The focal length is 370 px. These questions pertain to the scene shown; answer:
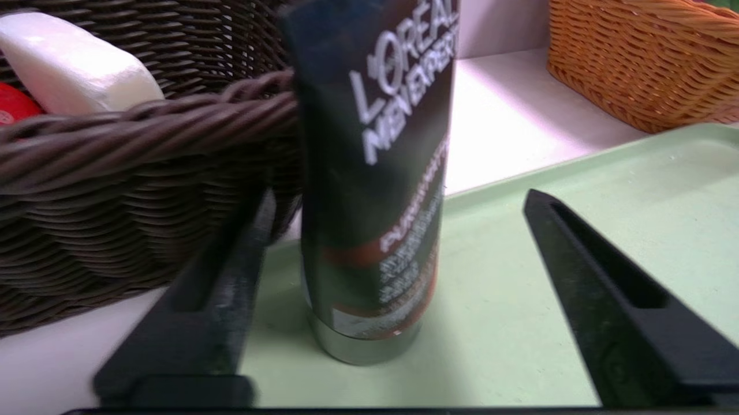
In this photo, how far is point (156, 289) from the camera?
0.159 m

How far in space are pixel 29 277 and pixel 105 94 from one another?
0.244 ft

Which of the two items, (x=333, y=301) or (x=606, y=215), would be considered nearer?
(x=333, y=301)

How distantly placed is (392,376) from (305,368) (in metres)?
0.033

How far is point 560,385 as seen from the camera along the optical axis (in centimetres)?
14.2

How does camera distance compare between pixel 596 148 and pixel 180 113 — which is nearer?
pixel 180 113

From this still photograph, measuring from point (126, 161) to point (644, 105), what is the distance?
324 mm

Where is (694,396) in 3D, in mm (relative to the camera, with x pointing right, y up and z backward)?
(54, -31, -61)

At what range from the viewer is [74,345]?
14.2 centimetres

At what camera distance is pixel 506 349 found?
15.1 cm

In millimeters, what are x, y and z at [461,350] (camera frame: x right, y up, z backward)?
(38, -58, -149)

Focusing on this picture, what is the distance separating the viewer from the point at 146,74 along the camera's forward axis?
0.157 metres

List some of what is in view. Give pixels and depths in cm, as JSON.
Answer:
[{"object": "dark tube", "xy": [375, 173], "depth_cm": 7.2}, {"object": "green tray", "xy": [508, 308], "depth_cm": 16.4}]

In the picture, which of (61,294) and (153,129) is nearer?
(153,129)

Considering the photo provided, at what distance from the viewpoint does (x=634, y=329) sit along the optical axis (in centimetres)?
7.0

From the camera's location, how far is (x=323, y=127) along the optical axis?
0.064 meters

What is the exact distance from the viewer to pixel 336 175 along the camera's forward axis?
0.071m

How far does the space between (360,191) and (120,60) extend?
0.139m
